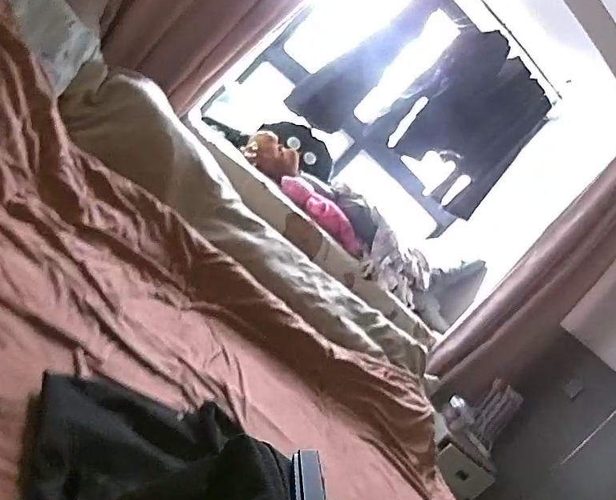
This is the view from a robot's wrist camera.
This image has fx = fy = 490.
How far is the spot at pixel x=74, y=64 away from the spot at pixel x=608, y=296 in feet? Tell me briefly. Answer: It comes to 7.9 ft.
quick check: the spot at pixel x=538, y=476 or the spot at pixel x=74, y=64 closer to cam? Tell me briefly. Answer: The spot at pixel x=74, y=64 is closer.
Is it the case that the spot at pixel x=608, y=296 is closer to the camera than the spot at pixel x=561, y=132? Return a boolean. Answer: true
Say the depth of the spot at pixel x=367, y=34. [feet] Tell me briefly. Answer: The spot at pixel x=367, y=34 sits about 7.2 ft away.
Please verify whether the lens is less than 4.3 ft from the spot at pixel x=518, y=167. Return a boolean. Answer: false
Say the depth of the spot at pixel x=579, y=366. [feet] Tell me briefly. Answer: It's roughly 6.7 ft from the lens.
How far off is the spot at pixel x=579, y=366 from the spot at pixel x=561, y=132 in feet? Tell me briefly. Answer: approx 4.2 ft
